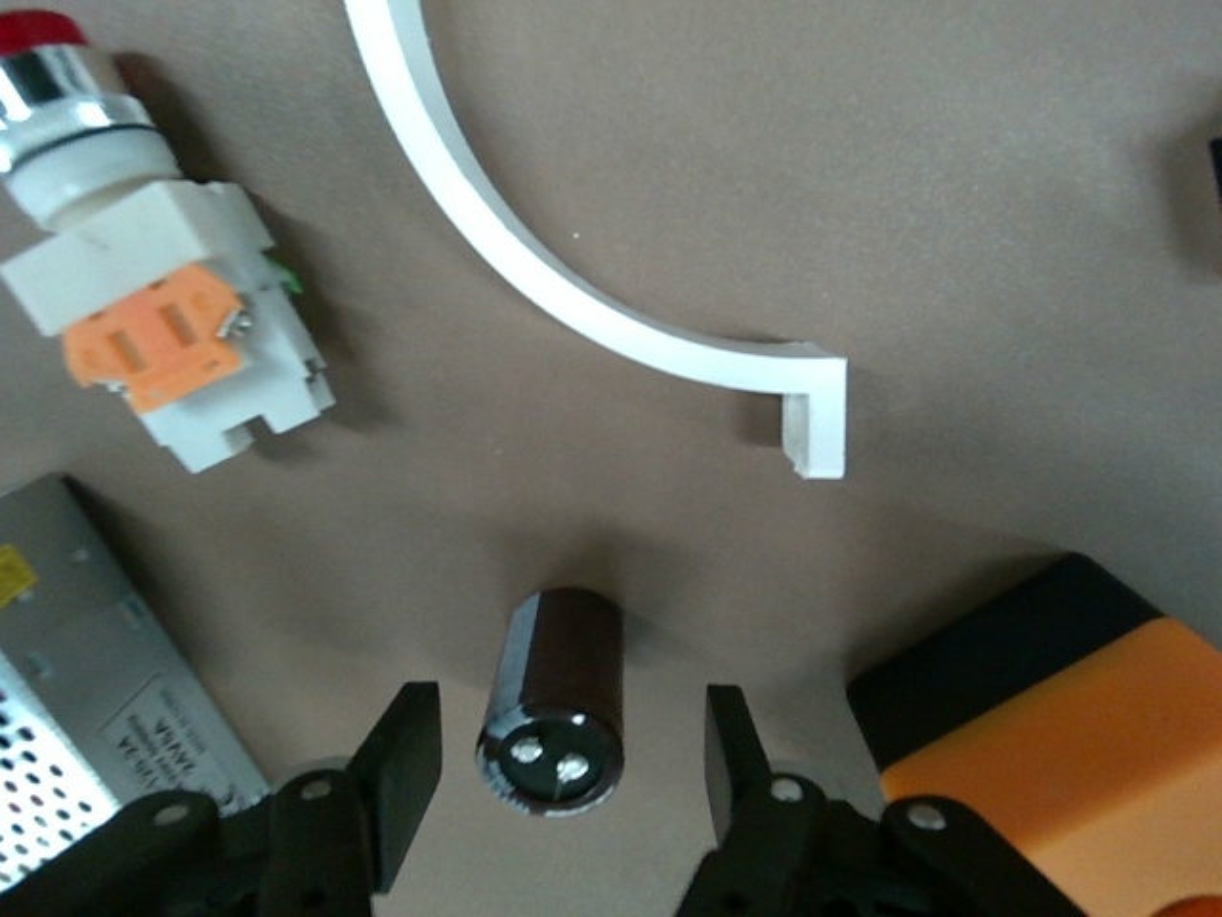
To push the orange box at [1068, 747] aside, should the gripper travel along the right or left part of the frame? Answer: right
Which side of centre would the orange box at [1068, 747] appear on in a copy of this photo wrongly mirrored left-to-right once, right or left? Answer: left
